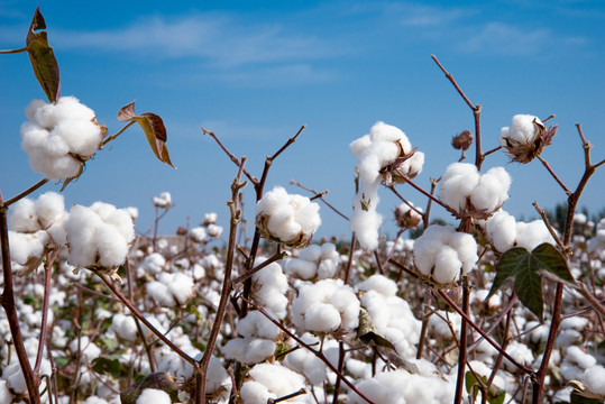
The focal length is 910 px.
[request] Is the dried boll husk located at (x=529, y=144) or is the red-tinged leaf located at (x=43, y=58) the farther one from the camera?
(A) the red-tinged leaf
(B) the dried boll husk
[reply] B
[request] Which is farther away in this picture, the clustered cotton bolls located at (x=376, y=168) or the white cotton fiber located at (x=60, y=137)?
(A) the white cotton fiber
(B) the clustered cotton bolls
[reply] B
[request] checking depth order, pixel (x=538, y=138) or pixel (x=110, y=246) nearer the camera?
(A) pixel (x=538, y=138)
(B) pixel (x=110, y=246)
[reply] B
[request] Let me check the distance from the white cotton fiber located at (x=60, y=137) to pixel (x=538, y=138).
(A) 37.5 centimeters
(B) 53.1 centimeters
(C) 75.4 centimeters
(D) 26.4 centimeters
[reply] B
[request] Checking: how far is the open cotton boll located at (x=286, y=218) from my camera right now?
(A) 93.6 centimeters
(B) 41.3 centimeters
(C) 62.1 centimeters
[reply] A
